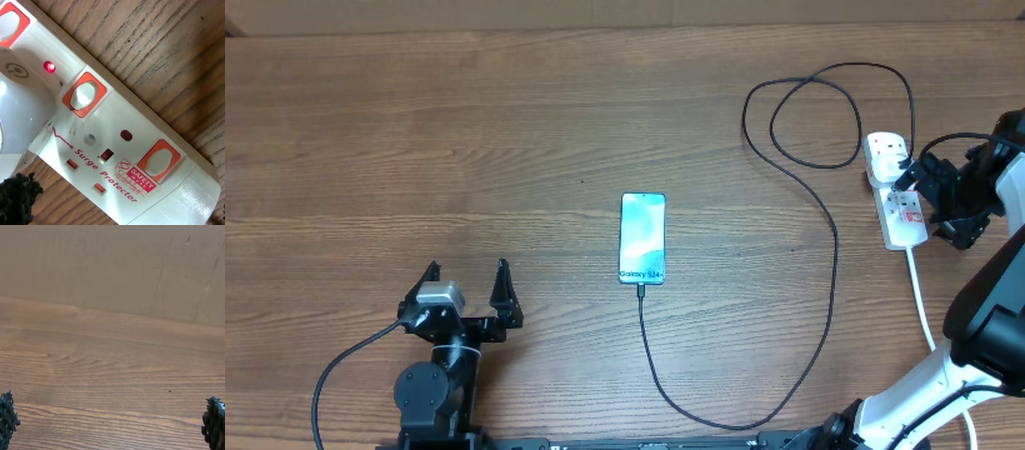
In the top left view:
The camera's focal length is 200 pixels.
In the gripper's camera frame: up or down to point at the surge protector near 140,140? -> Up
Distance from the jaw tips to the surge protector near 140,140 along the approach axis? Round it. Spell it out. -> Two centimetres
